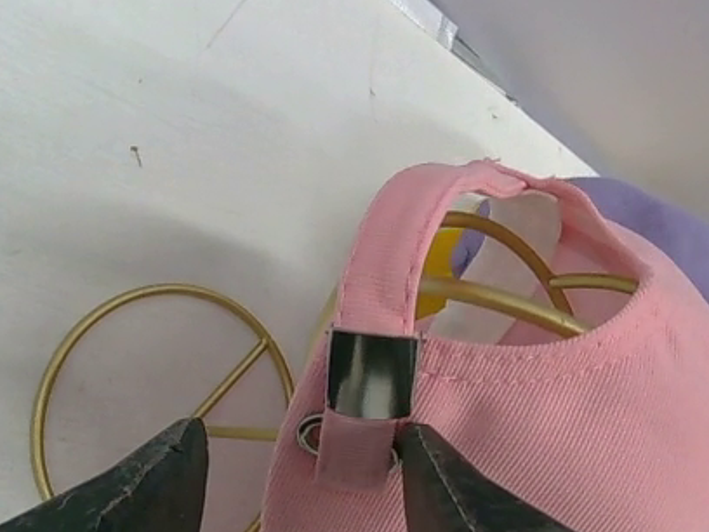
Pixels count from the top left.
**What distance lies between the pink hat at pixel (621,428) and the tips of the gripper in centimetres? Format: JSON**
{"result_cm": 7.0}

